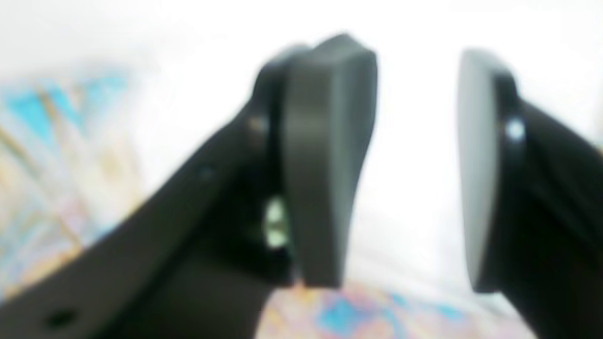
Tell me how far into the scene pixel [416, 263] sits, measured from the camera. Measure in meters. 0.211 meters
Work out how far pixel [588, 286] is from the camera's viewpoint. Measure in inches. 2.6 inches
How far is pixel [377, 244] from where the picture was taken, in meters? 0.214 meters
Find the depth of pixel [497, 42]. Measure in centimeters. 21.3 centimeters
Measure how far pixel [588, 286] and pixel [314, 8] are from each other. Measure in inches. 7.3 inches
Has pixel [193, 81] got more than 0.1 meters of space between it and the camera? yes
